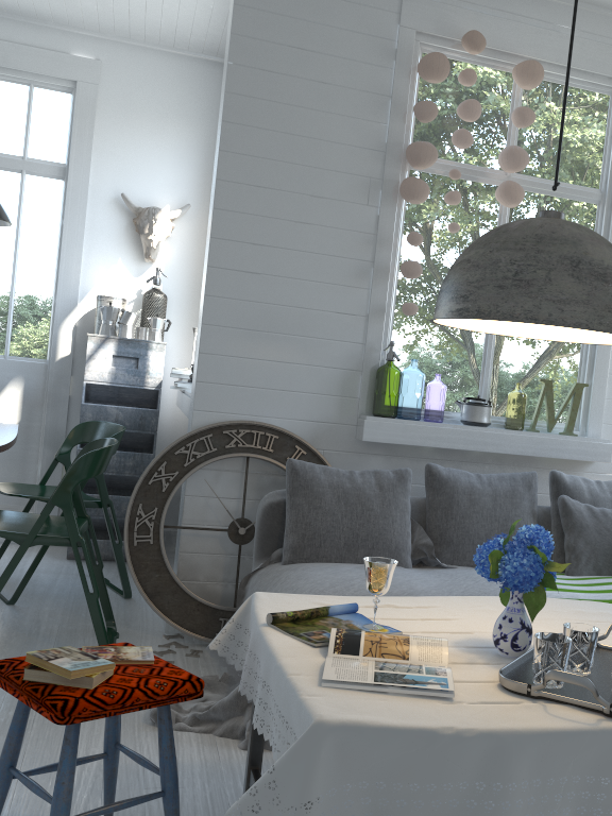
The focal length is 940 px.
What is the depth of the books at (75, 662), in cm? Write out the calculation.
Edges: (26, 655), (114, 667)
Real size ≈ 23.0 cm
Size in the image = √((114 − 26)² + (667 − 655)²) = 89 px
Distance = focal length × real size / size in the image = 940 × 23.0 / 89 = 242.9 cm
